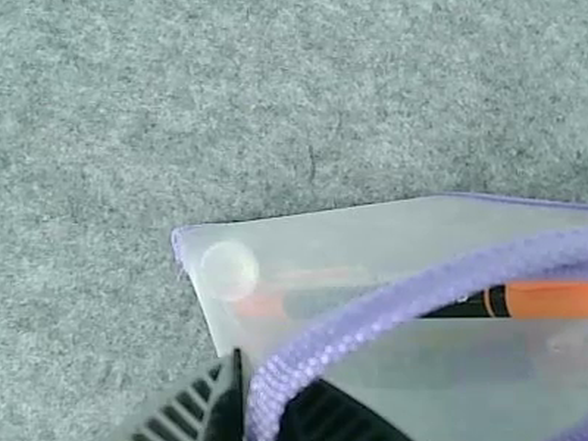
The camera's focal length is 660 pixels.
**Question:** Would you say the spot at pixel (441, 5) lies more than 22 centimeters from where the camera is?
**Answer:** yes

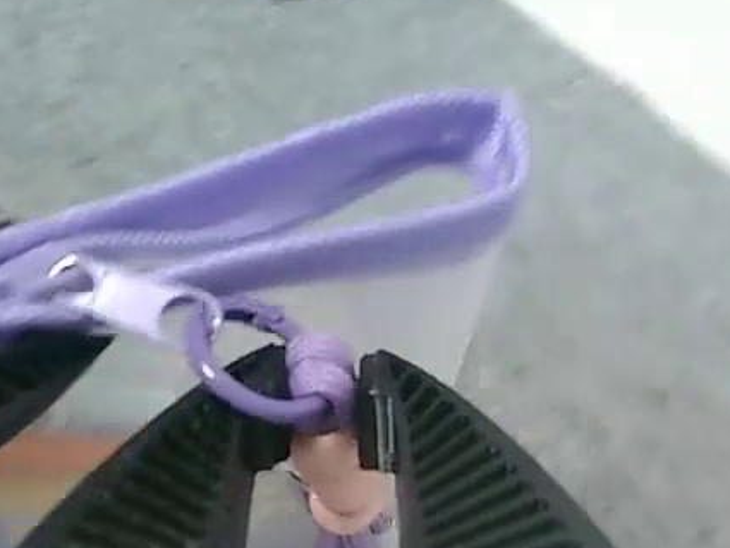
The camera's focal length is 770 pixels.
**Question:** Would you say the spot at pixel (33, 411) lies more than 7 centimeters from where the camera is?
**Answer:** yes

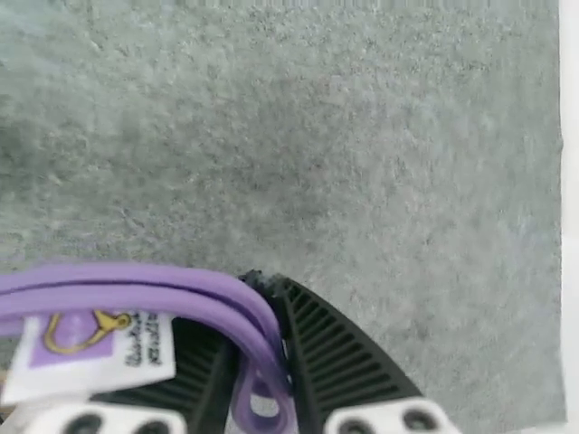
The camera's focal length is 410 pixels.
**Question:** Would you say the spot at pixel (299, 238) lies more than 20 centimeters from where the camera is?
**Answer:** yes

